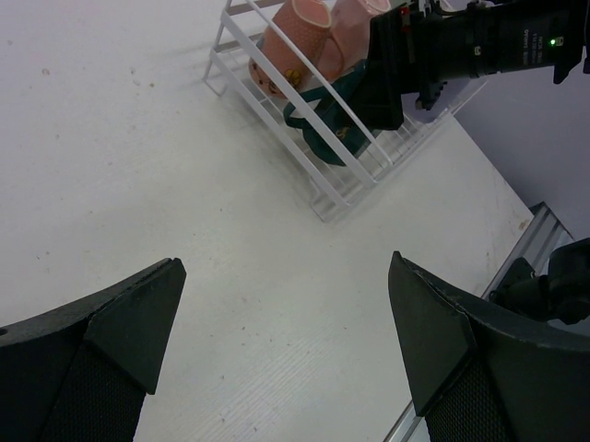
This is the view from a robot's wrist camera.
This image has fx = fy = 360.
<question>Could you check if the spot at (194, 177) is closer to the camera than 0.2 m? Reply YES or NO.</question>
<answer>NO</answer>
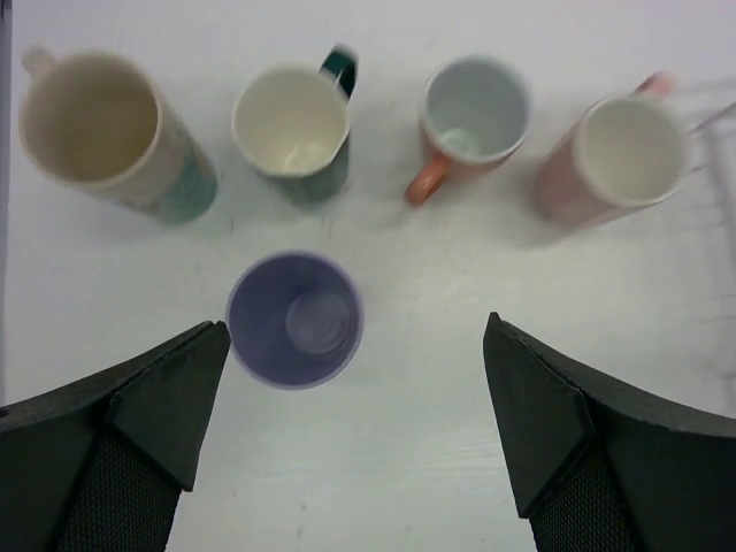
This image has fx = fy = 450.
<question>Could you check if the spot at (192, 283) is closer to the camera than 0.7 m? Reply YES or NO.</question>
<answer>YES</answer>
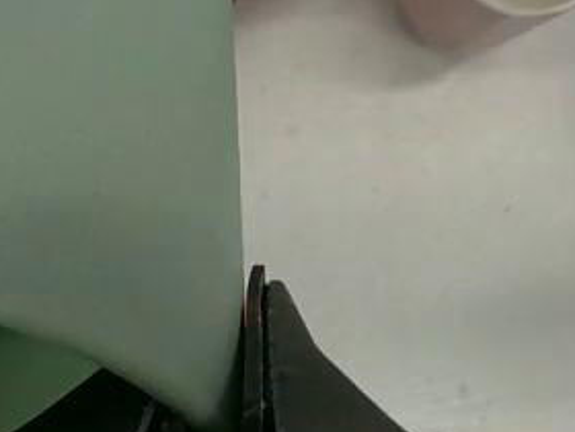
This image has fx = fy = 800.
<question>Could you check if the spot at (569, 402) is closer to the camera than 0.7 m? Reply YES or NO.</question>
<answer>YES</answer>
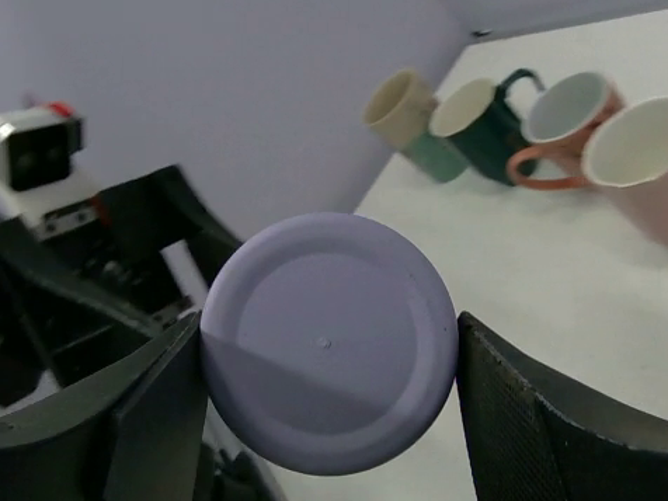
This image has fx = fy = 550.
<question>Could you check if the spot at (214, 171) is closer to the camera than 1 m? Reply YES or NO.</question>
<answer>YES</answer>
